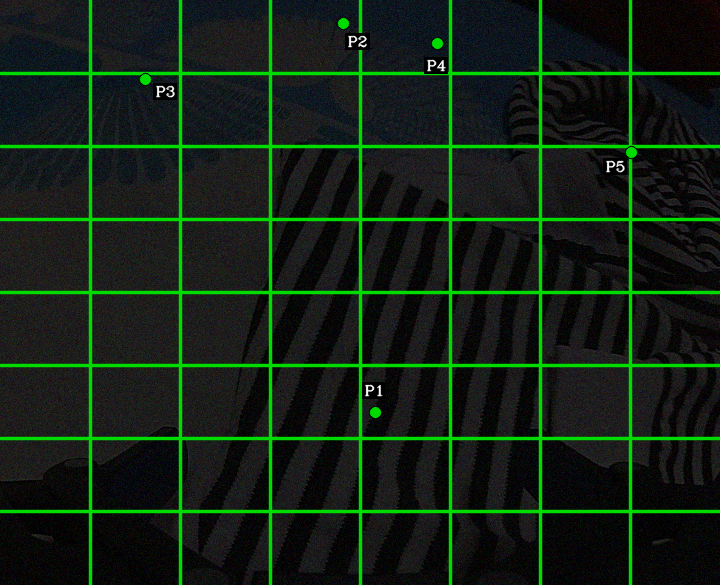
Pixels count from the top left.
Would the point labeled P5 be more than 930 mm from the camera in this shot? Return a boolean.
false
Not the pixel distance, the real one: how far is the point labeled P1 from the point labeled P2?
about 389 mm
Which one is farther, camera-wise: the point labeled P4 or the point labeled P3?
the point labeled P4
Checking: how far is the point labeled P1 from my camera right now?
about 194 mm
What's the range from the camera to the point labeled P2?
about 438 mm
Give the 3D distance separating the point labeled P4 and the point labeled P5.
about 213 mm
